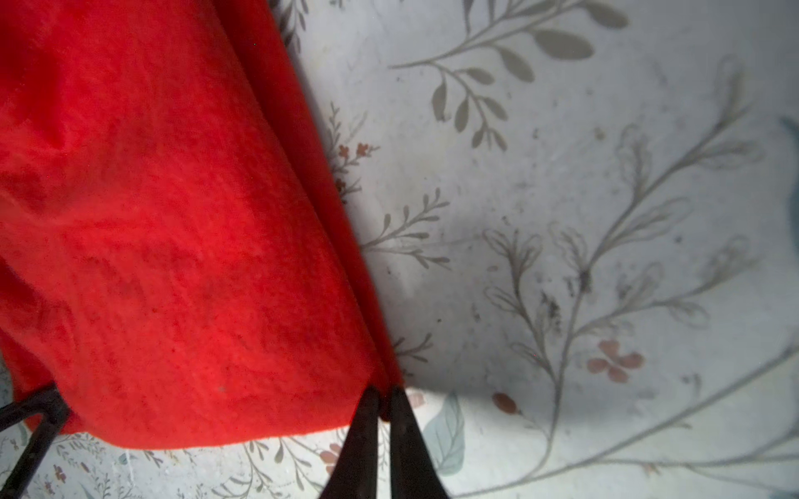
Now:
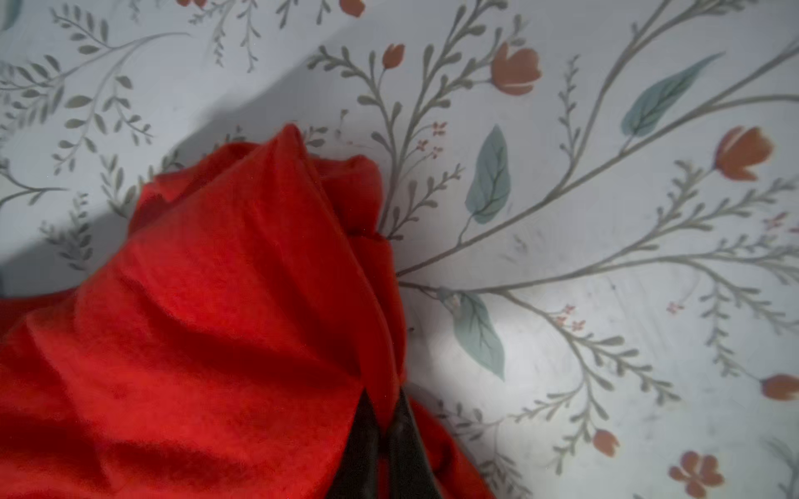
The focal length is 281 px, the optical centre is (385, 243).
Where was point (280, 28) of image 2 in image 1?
out of view
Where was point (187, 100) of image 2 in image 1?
out of view
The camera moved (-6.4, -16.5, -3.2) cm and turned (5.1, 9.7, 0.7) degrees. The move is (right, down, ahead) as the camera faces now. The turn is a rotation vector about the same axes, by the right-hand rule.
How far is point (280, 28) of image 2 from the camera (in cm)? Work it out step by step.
Same point in image 1: out of view, so can't triangulate
Depth by eye ~ 10.7 cm
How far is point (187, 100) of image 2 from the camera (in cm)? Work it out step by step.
Same point in image 1: out of view, so can't triangulate
Depth by eye ~ 11.7 cm
